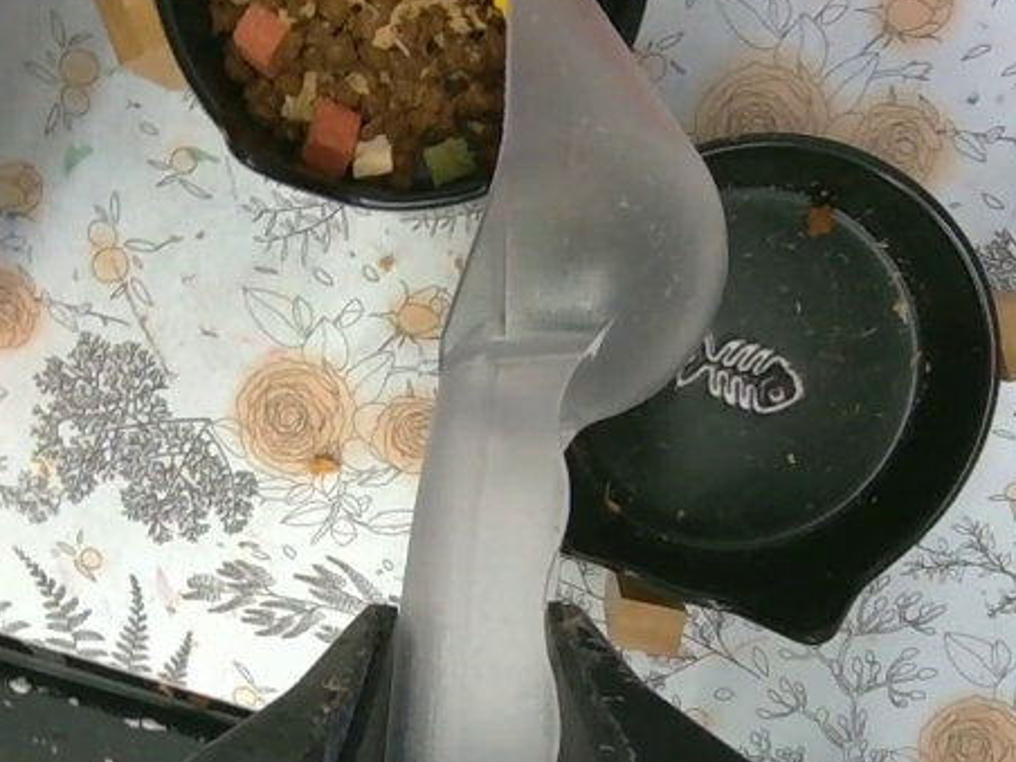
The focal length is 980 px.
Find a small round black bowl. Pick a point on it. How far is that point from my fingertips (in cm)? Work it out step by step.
Where the fingertips would meet: at (471, 621), depth ~ 14.9 cm
Small round black bowl: at (781, 473), depth ~ 29.2 cm
Forward = object depth - fingertip depth = 29.2 - 14.9 = 14.3 cm
Right of the fingertips ~ 9.2 cm
Down from the fingertips ~ -2.7 cm
Total distance = sqrt(forward**2 + right**2 + down**2) = sqrt(14.3**2 + 9.2**2 + (-2.7)**2) = 17.2 cm
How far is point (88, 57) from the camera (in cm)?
30.5
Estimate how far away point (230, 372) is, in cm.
32.4
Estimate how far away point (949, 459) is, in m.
0.269
